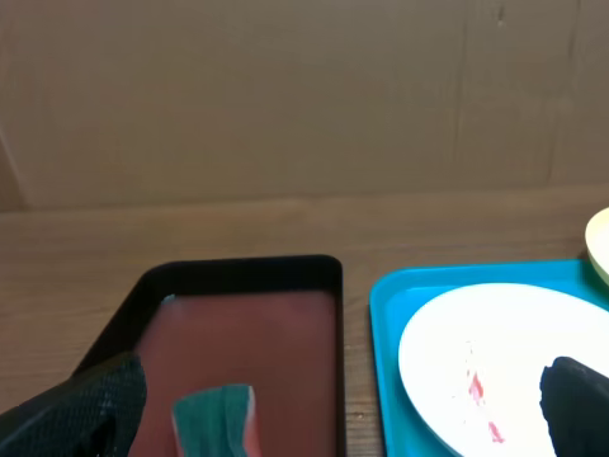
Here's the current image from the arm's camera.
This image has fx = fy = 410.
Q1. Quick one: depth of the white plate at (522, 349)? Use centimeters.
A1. Maybe 30.4 centimeters.

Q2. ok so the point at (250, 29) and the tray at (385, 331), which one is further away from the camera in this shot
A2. The point at (250, 29) is farther.

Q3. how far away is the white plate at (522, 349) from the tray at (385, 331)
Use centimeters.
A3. I get 10.8 centimeters.

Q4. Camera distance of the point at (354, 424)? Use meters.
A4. Its depth is about 0.273 meters.

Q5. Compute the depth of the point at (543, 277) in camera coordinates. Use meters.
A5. That's 0.381 meters.

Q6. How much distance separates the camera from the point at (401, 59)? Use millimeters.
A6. Approximately 525 millimeters.

